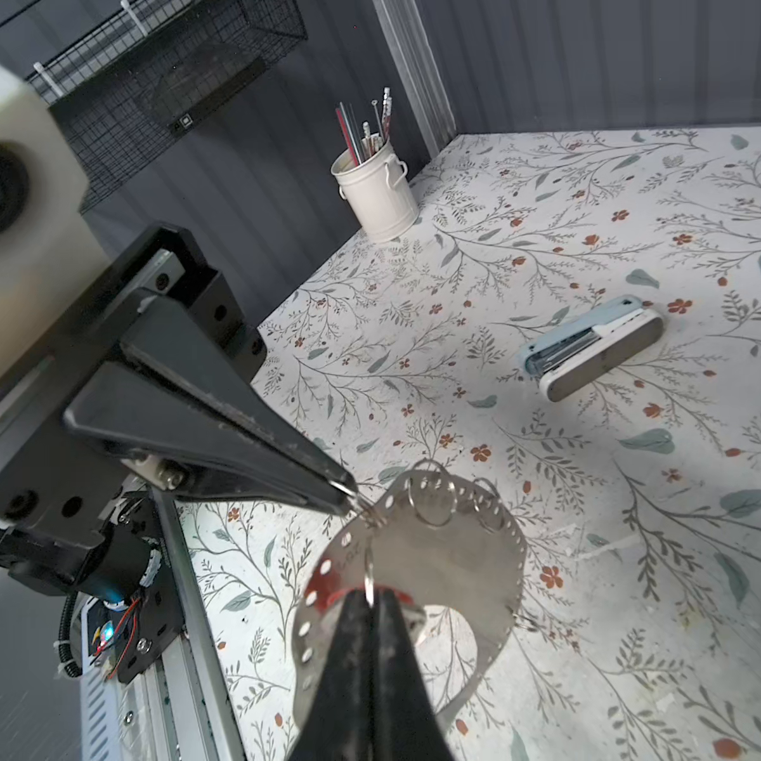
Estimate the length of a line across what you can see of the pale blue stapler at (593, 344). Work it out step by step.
Physical size ≈ 4.9 cm
Edges: (576, 317), (609, 370)
Size in the image = √((609 - 576)² + (370 - 317)²) = 62 px
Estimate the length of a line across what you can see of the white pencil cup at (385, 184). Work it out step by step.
Physical size ≈ 9.5 cm
Edges: (352, 207), (407, 169)
Size in the image = √((407 - 352)² + (207 - 169)²) = 67 px
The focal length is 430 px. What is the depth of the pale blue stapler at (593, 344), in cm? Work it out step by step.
Depth = focal length · physical size / size in the image = 430 · 4.9 / 62 = 34.0 cm
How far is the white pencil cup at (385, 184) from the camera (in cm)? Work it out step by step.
Depth = focal length · physical size / size in the image = 430 · 9.5 / 67 = 61.0 cm
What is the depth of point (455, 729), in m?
0.256
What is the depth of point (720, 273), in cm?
35.6
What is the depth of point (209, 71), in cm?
51.8
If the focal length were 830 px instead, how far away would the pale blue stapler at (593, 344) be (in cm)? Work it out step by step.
Depth = focal length · physical size / size in the image = 830 · 4.9 / 62 = 65.6 cm
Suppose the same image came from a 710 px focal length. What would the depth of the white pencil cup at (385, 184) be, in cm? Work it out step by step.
Depth = focal length · physical size / size in the image = 710 · 9.5 / 67 = 100.7 cm
